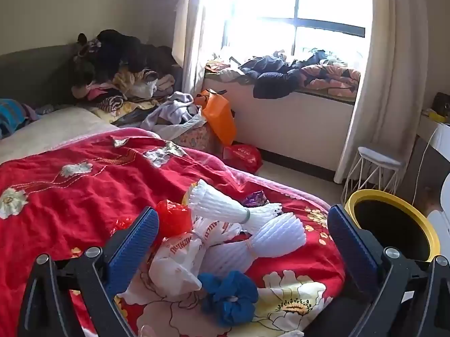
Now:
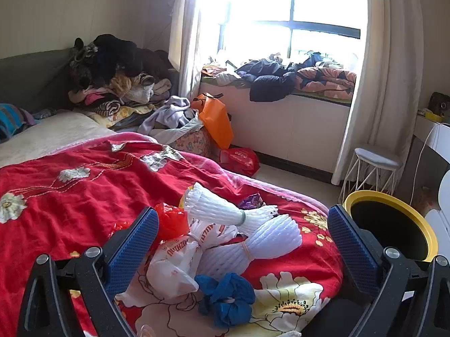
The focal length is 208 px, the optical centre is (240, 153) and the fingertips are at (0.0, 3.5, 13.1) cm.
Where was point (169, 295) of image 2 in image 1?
[172, 293]
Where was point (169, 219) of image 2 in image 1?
[172, 216]
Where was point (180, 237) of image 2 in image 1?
[183, 234]
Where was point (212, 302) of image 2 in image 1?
[215, 300]
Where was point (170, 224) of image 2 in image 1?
[174, 221]
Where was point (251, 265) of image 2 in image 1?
[255, 264]
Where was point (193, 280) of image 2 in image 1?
[196, 278]
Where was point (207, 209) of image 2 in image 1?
[211, 206]
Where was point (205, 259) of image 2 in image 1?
[209, 257]
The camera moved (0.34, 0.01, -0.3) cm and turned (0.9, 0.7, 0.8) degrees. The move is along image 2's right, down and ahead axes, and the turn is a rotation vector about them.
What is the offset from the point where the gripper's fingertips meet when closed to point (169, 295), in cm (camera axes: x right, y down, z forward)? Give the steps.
In image 1: (172, 293)
Lens distortion: too large to triangulate
Depth by eye ≈ 16.5 cm
Right of the camera ≈ -7.1 cm
Down from the camera ≈ 14.4 cm
Offset = (right, down, depth) − fingertips = (-7.1, 14.4, 16.5) − (0.0, 3.5, 13.1) = (-7.1, 10.9, 3.4) cm
Is that point where the fingertips would close? no
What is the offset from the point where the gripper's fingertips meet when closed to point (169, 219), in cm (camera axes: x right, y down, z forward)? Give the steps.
In image 1: (172, 216)
Lens distortion: small
With the camera's turn undone = (172, 216) rotated by (-0.9, -0.7, -0.8) degrees = (170, 221)
Disparity in y = 221 − 219 = 2 px, too small to triangulate
Depth by eye ≈ 22.2 cm
Right of the camera ≈ -8.2 cm
Down from the camera ≈ 7.6 cm
Offset = (right, down, depth) − fingertips = (-8.2, 7.6, 22.2) − (0.0, 3.5, 13.1) = (-8.2, 4.1, 9.1) cm
Is that point where the fingertips would close? no
